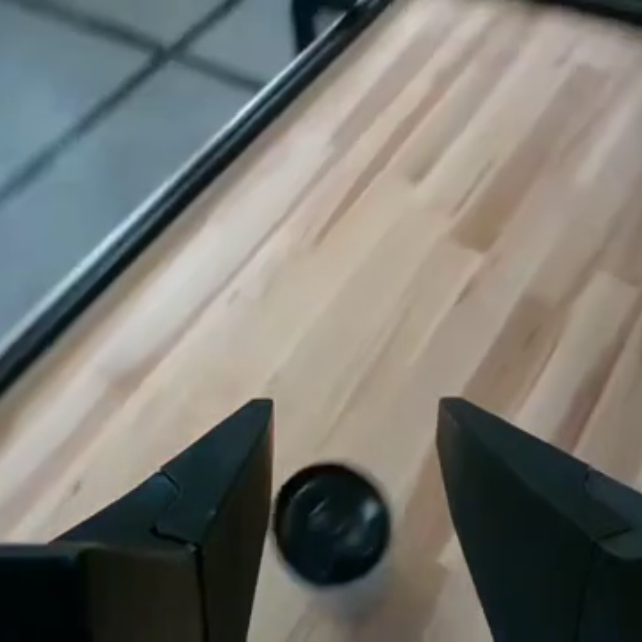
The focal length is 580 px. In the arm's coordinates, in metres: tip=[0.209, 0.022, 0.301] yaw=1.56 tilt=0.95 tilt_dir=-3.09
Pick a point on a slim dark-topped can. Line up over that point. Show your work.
Slim dark-topped can: at (330, 507)
Where the gripper would land: (371, 632)
Offset right in the picture ≈ -0.015 m
Offset up in the picture ≈ 0.034 m
Picture right, in the arm's axes = (cos(yaw), sin(yaw)) = (cos(1.56), sin(1.56)) = (0.011, 1.000)
Picture up, in the arm's axes = (-sin(yaw), cos(yaw)) = (-1.000, 0.011)
Move = offset right · picture right + offset up · picture up = -0.015 · (0.011, 1.000) + 0.034 · (-1.000, 0.011) = (-0.034, -0.015) m
Target = tip + move = (0.209, 0.022) + (-0.034, -0.015) = (0.175, 0.007) m
Length of the move = √((-0.034)² + (-0.015)²) = 0.037 m
Lined up before the move (within 0.02 m)? 0.037 ≥ 0.02, so no
